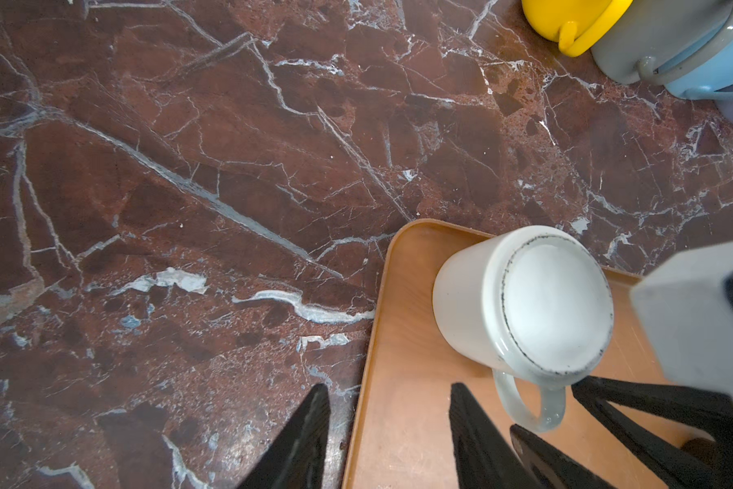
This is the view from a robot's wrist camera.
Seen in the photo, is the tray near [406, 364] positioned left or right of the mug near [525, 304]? Left
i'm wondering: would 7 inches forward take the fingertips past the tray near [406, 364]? Yes
